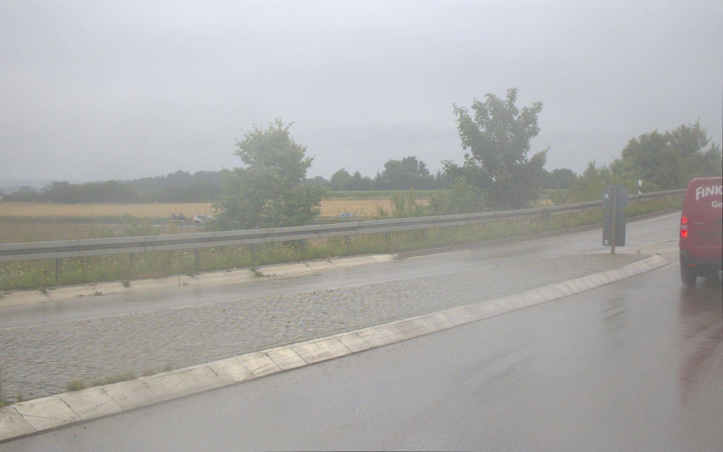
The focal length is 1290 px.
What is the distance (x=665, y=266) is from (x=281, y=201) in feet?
43.9

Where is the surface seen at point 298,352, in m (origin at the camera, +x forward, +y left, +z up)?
(12.34, 0.58, -1.25)

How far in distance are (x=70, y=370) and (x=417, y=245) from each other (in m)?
22.4

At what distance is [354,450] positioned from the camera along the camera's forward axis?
8.35 metres

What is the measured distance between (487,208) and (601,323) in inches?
1019

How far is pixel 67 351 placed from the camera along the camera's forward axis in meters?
11.9

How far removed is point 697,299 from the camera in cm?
2169

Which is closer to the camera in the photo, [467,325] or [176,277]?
[467,325]

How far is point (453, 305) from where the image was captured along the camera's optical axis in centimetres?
1684

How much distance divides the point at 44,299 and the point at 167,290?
2.52 meters

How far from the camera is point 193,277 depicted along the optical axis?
24.4 metres

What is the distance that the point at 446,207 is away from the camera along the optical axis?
140 ft

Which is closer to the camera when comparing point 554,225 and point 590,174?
point 554,225

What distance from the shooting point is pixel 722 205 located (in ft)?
71.3

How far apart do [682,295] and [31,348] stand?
12.0 meters

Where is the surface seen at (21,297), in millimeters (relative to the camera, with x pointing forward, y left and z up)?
(20454, 5355, -1202)

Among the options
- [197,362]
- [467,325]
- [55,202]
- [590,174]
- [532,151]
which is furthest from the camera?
[590,174]

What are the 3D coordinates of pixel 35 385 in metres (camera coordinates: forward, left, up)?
(9.72, 2.43, -1.23)

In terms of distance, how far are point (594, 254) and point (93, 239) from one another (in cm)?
1095

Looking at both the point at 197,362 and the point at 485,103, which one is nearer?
the point at 197,362

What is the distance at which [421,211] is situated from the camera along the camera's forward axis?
3934cm

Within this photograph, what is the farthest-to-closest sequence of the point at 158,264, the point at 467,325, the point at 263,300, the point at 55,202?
the point at 158,264, the point at 263,300, the point at 467,325, the point at 55,202

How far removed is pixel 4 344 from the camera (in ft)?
41.2
